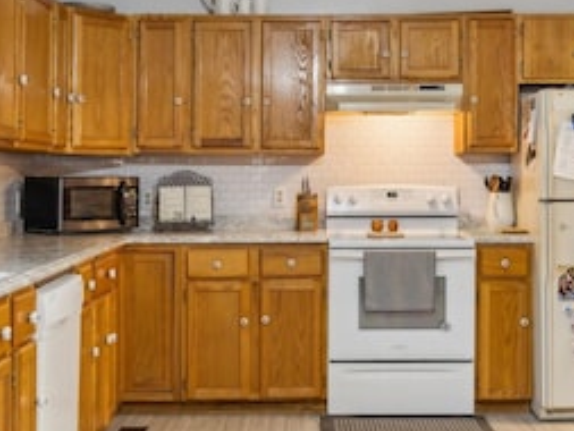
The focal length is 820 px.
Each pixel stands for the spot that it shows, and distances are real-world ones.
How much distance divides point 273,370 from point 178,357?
1.67 ft

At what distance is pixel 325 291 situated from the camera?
14.4 ft

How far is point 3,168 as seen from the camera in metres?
4.50

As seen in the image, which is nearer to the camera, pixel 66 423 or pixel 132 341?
pixel 66 423

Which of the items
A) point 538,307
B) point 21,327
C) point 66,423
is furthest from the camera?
point 538,307

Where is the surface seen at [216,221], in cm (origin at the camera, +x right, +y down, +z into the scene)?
(-41, 3, 494)

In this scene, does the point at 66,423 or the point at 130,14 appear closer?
the point at 66,423

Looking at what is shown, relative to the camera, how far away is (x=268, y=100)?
4.64m

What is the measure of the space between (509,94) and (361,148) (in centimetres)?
92

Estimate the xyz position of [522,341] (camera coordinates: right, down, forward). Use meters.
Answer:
(1.27, 0.67, 4.36)

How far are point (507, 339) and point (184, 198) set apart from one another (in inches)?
77.4

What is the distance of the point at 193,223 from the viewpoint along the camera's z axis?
4774mm

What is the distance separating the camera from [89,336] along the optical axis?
3663 millimetres

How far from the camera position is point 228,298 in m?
4.40

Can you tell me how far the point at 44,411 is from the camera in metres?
3.00

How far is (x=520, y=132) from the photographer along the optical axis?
4564mm

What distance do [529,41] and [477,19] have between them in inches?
12.6

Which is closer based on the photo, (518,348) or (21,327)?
(21,327)

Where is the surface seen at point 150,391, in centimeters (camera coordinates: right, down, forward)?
(-71, 93, 445)

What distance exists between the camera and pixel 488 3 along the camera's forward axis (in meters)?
4.78

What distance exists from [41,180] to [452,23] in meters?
2.41

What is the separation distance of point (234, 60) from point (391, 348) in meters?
1.81

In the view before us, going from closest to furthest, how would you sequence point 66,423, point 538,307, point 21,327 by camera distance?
1. point 21,327
2. point 66,423
3. point 538,307
